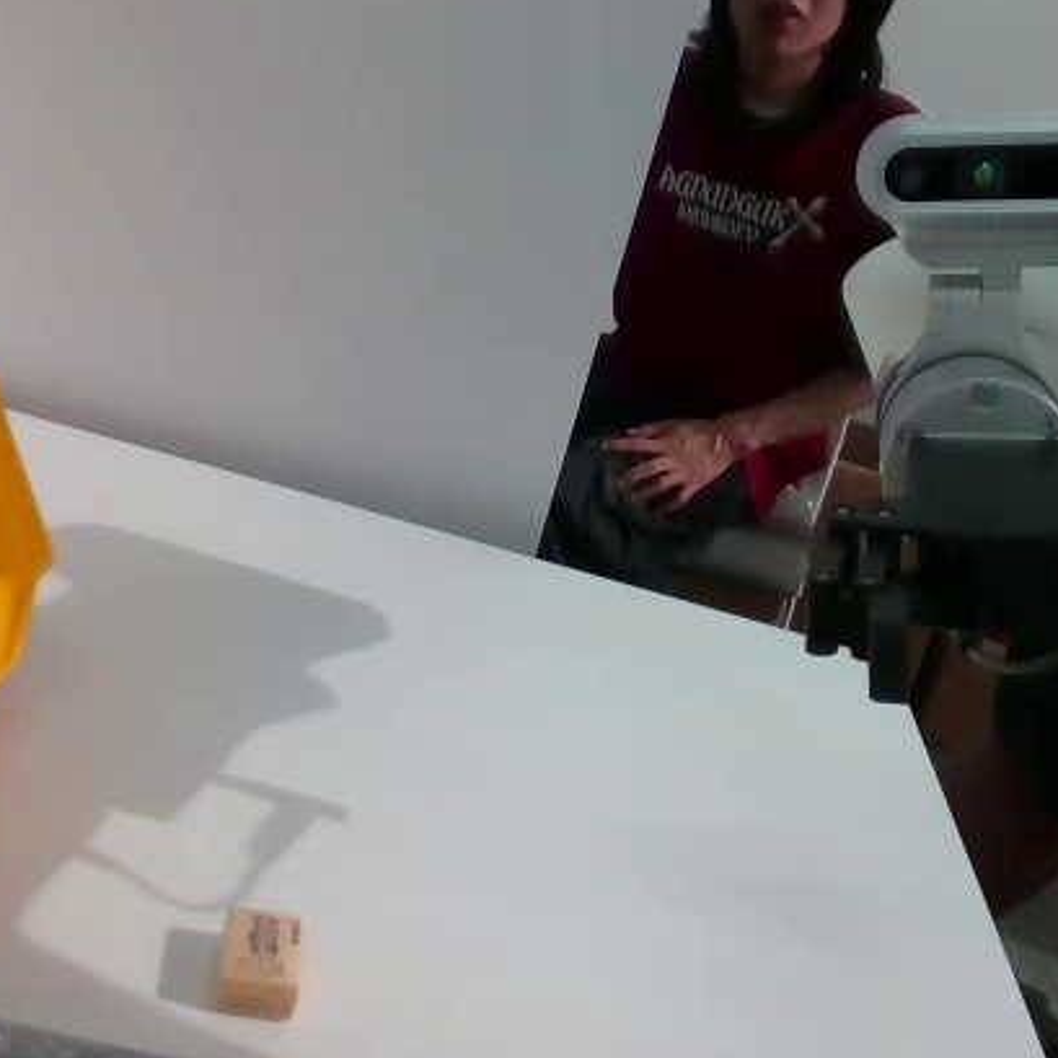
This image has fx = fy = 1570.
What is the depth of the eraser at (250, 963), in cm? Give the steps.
Actual span ≈ 2.2 cm
Opposite edges: (222, 961), (302, 968)
Span in pixels = √((302 − 222)² + (968 − 961)²) = 80 px
Distance from the camera = focal length × actual span ÷ span in pixels = 1570 × 2.2 ÷ 80 = 43.2 cm
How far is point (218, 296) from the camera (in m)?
0.844
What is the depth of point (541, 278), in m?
0.853
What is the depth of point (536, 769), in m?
0.622
